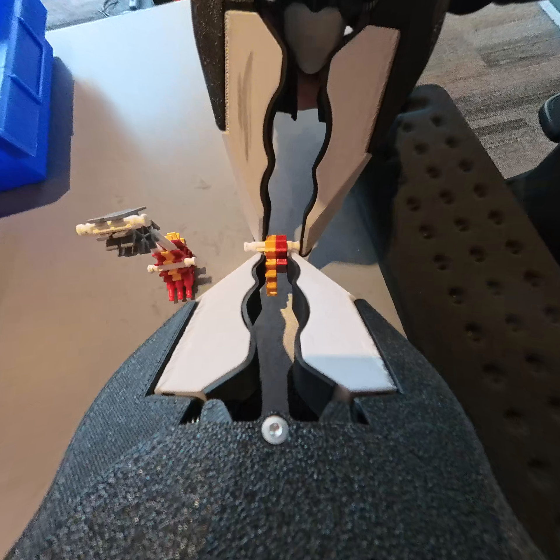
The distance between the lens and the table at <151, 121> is 22.7 cm.
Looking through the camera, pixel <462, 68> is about 117.7 cm away.
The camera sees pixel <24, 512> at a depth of 14.0 cm.
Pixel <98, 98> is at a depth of 24.2 cm.
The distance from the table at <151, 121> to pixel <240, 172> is 17.9 cm.
